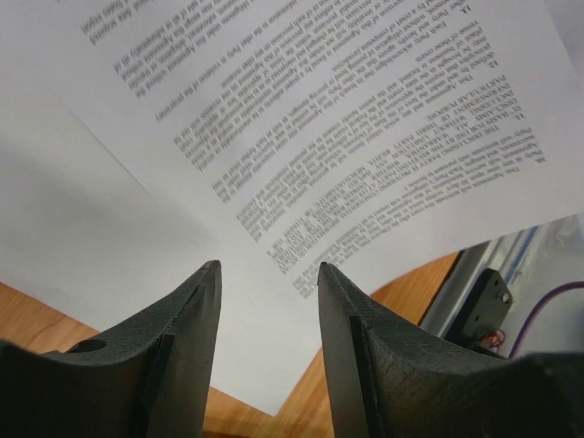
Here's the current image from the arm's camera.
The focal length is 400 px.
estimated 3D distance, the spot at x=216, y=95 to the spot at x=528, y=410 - 17.8 centimeters
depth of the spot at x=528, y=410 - 3.4 centimeters
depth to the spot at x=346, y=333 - 9.2 centimeters
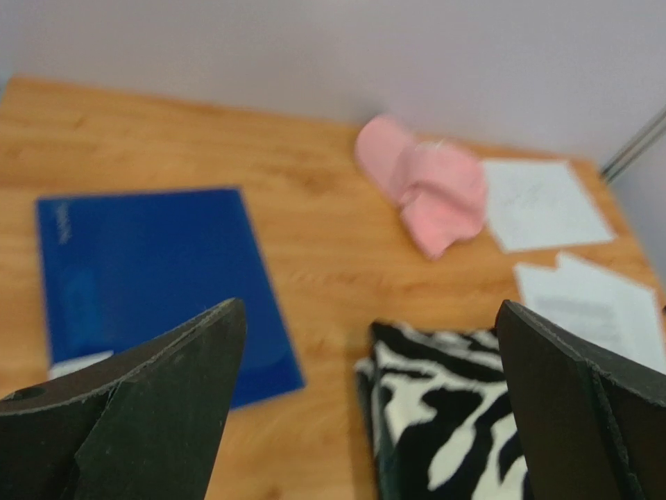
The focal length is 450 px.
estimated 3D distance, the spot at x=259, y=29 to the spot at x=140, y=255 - 35.4 centimeters
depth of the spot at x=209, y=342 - 11.8 centimeters
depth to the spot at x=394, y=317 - 61.3 centimeters
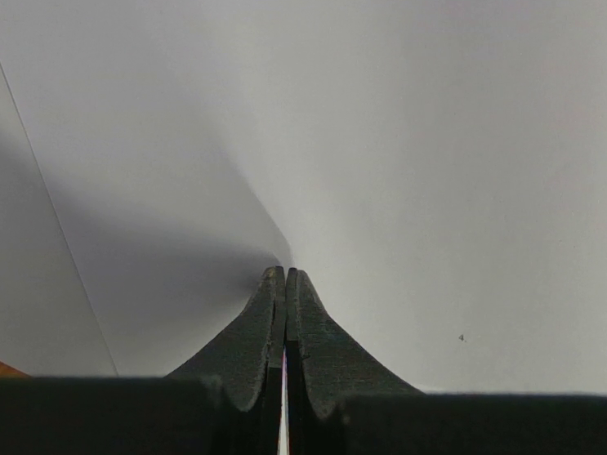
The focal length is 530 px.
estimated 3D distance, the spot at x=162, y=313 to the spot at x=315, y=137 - 6.2 centimeters
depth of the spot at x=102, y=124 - 10.9 centimeters
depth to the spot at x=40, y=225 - 10.8 centimeters
